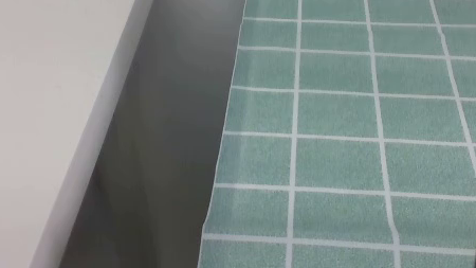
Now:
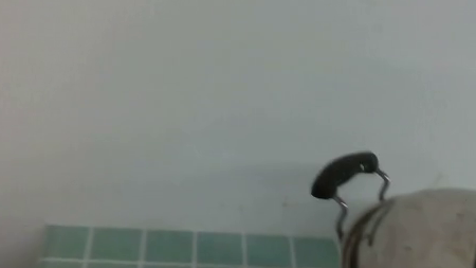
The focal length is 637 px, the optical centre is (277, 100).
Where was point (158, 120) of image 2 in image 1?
out of view
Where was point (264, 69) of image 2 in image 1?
out of view
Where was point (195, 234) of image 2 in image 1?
out of view
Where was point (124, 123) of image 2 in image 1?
out of view
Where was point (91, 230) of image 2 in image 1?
out of view
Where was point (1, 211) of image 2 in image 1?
out of view
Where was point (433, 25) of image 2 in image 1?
out of view
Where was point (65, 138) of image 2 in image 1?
out of view
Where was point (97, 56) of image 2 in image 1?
out of view
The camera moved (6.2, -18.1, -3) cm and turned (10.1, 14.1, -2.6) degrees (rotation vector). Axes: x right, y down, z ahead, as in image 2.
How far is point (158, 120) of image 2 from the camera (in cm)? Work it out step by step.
Match in image 1: out of view, so can't triangulate
Estimated depth ≈ 56.3 cm
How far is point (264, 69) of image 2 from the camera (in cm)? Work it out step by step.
Match in image 1: out of view, so can't triangulate
Estimated depth ≈ 55.7 cm
